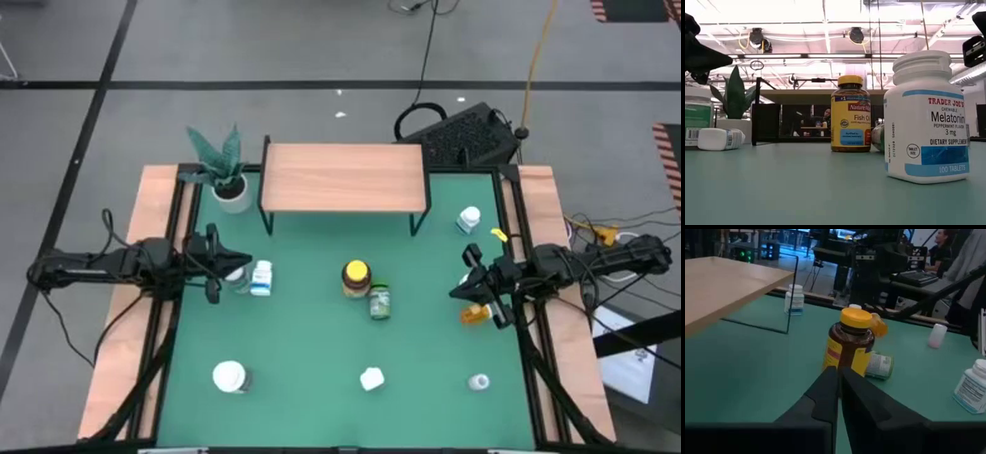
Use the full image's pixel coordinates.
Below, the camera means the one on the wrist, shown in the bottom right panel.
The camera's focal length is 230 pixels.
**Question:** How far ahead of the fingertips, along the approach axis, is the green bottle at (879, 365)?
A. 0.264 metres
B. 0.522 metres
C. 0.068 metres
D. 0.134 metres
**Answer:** A.

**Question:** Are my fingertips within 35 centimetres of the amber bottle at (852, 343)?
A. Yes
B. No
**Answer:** A.

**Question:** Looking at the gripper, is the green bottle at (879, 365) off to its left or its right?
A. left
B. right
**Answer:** B.

